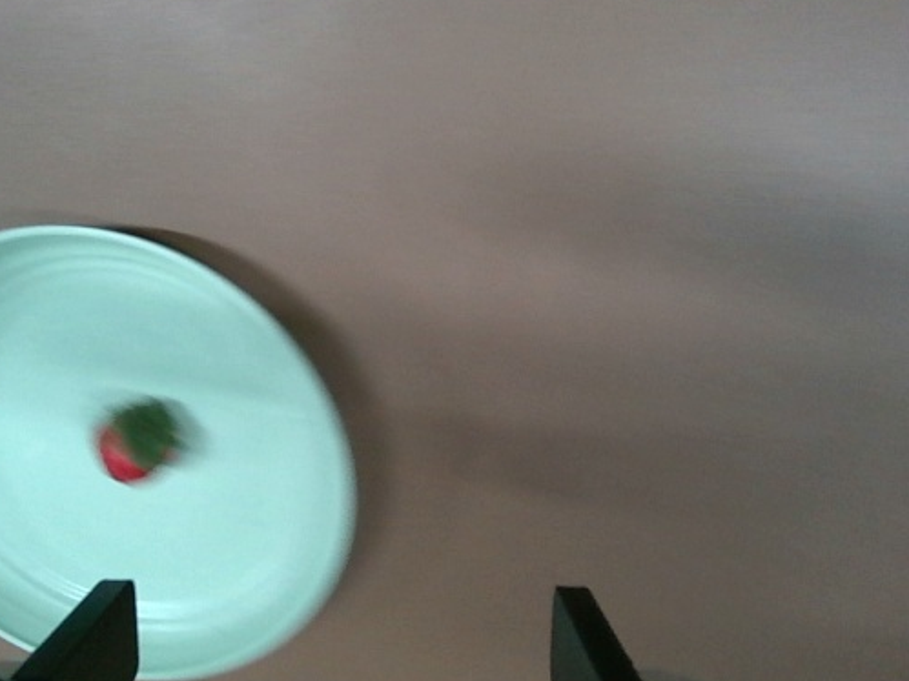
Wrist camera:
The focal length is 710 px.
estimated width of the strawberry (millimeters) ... 34
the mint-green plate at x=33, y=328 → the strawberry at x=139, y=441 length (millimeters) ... 63
